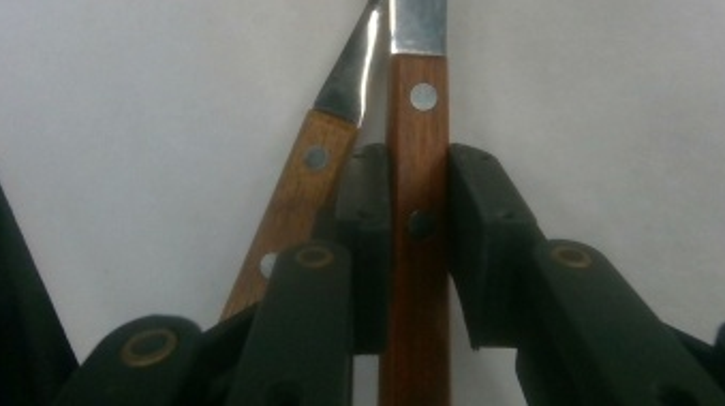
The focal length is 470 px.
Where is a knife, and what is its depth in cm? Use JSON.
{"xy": [415, 357], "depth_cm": 8.2}
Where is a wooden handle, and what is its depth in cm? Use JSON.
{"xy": [304, 186], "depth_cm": 11.0}
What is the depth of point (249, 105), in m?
0.126
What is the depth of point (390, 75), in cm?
9.2
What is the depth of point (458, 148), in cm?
9.1
